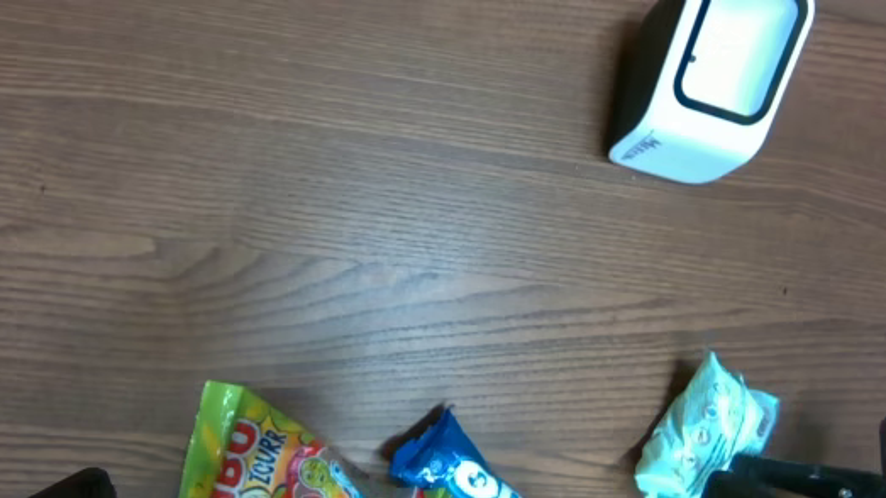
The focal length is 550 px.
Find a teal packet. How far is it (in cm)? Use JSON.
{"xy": [719, 422], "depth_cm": 38.6}
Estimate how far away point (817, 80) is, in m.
0.454
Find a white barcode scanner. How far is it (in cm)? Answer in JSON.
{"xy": [707, 70], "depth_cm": 35.2}
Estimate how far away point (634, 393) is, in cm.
41.2
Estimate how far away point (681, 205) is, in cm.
42.6
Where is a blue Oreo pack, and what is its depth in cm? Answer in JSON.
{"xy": [439, 459], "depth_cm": 34.9}
